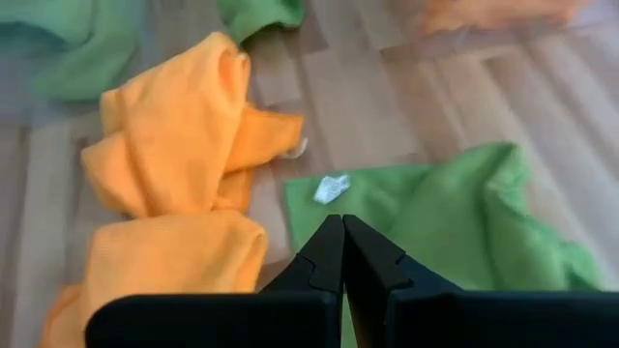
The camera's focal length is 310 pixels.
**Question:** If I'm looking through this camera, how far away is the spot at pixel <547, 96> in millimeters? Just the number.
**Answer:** 288

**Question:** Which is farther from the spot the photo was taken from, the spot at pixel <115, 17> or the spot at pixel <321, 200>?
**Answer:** spot at pixel <115, 17>

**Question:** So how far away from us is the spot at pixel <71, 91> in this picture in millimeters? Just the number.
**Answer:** 292

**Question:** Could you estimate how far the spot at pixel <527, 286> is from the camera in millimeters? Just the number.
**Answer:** 174

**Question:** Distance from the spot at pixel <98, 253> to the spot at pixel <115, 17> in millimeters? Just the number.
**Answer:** 228

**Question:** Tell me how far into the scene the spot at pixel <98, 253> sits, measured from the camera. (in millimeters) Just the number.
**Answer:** 203

